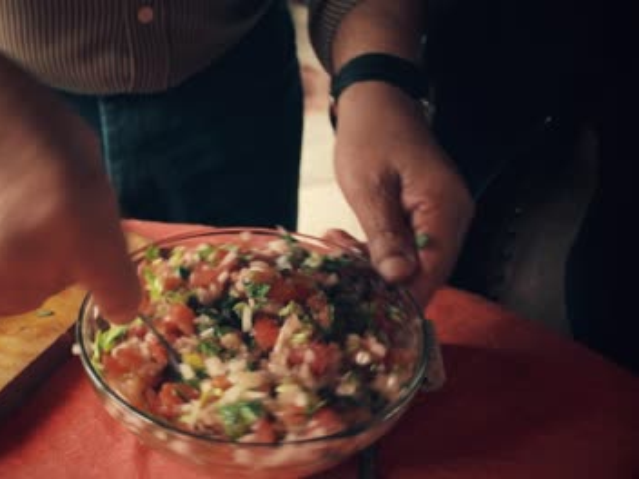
the wristwatch width, estimated (millimeters) = 68
longest extent of the bowl rim (millimeters) = 200
proximity winner the wristwatch vs the bowl rim = bowl rim
